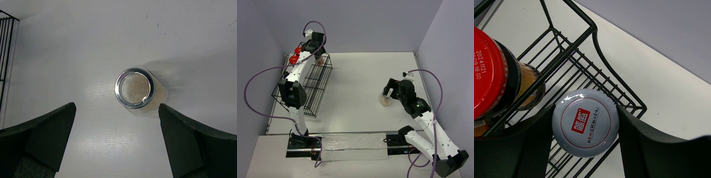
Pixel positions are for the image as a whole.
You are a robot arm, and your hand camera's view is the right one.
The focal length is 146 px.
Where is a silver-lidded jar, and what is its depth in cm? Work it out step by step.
Pixel: (585, 122)
Opposite edges: (585, 89), (585, 157)
Span in pixels = 157 - 89 = 68 px
Actual span ≈ 6.0 cm
Distance from the camera = focal length * actual span / span in pixels = 146 * 6.0 / 68 = 12.9 cm
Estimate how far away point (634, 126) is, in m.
0.088
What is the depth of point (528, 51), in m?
0.230
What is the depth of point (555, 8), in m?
0.374
